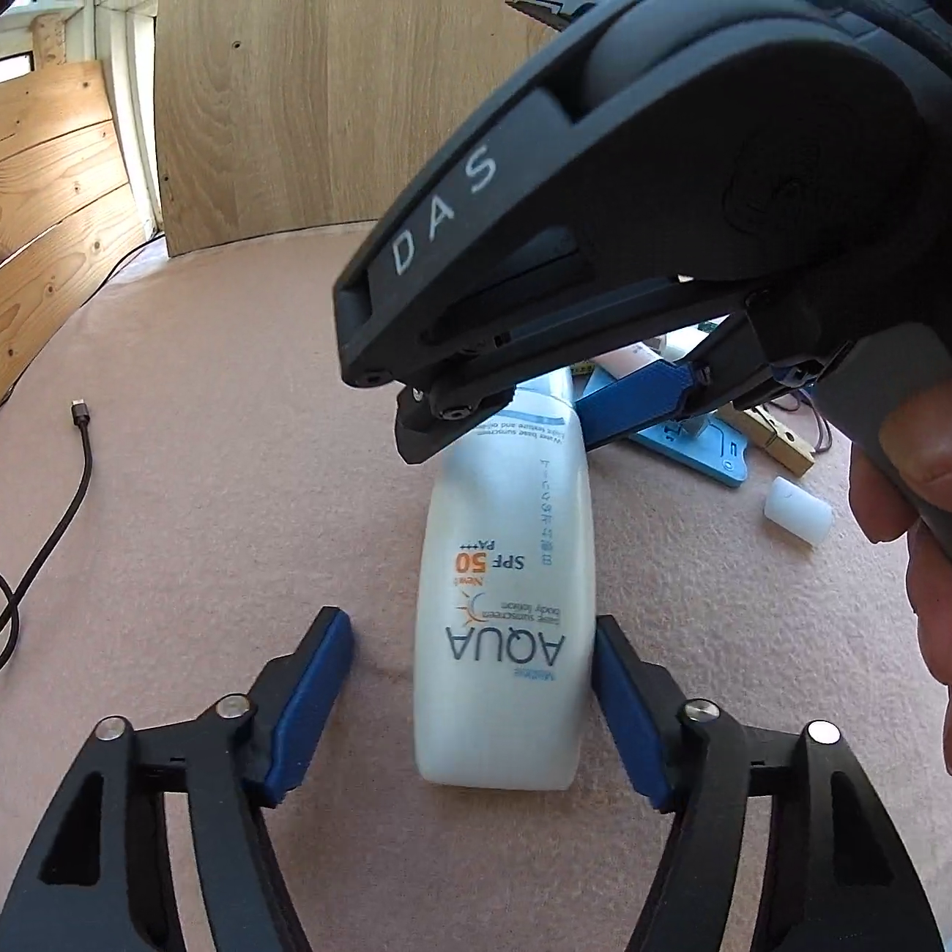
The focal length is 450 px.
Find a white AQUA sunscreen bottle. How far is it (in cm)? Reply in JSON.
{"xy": [501, 608], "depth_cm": 10.2}
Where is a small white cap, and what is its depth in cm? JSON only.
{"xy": [799, 508], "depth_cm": 14.1}
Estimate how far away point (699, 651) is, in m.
0.12
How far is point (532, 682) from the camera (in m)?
0.09
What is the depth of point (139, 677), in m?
0.11
